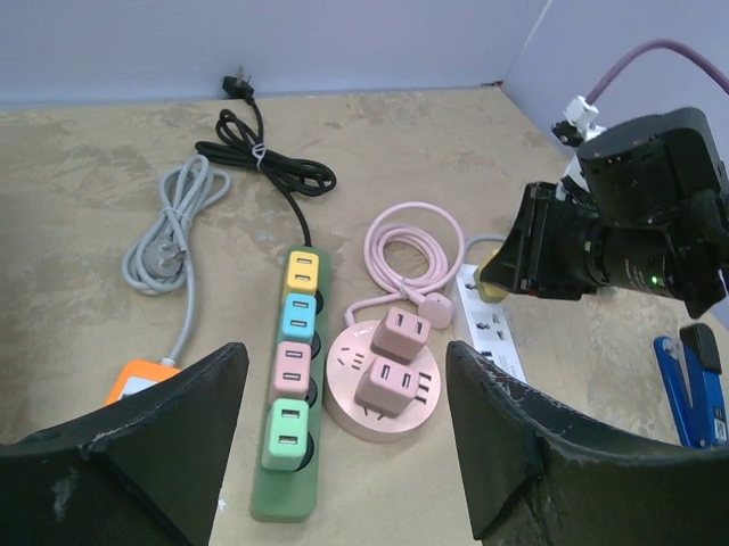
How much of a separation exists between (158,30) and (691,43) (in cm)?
71.9

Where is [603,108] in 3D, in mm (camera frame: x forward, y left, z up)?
(742, -394, 285)

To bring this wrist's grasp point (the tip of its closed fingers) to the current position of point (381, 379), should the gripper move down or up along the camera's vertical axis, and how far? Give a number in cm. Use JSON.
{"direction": "down", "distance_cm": 5.4}

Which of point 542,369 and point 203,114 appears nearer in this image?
point 542,369

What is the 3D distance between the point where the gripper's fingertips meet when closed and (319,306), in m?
0.272

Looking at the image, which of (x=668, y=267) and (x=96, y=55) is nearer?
(x=668, y=267)

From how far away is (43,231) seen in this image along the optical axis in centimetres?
41.2

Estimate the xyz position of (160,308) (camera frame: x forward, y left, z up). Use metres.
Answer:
(0.401, 0.191, -0.029)

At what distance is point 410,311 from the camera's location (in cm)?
48.3

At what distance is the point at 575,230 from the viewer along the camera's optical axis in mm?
351

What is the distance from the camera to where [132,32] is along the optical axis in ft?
1.694

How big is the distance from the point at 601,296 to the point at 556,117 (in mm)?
394

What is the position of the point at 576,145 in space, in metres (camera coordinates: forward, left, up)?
(0.372, -0.175, 0.112)

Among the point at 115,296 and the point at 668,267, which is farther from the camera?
the point at 115,296

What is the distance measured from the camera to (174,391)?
9.7 cm

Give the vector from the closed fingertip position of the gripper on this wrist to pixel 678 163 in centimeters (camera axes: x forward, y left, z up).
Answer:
(10.8, -18.8, 9.1)

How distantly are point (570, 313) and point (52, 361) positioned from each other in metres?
0.546

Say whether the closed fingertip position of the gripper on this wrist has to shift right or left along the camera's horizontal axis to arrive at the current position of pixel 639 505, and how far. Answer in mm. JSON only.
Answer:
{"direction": "right", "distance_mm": 40}

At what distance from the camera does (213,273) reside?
43.9 centimetres

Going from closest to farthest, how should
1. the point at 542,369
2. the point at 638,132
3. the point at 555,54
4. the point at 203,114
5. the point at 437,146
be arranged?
1. the point at 638,132
2. the point at 542,369
3. the point at 203,114
4. the point at 437,146
5. the point at 555,54

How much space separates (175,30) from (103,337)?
39.0 cm

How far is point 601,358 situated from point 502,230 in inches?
8.09

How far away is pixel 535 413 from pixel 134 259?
40.1 cm

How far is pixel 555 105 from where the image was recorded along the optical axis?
0.815 meters

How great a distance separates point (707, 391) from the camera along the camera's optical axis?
48.2cm

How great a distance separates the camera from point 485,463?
10.1cm

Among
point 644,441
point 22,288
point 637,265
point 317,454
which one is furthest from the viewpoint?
point 22,288
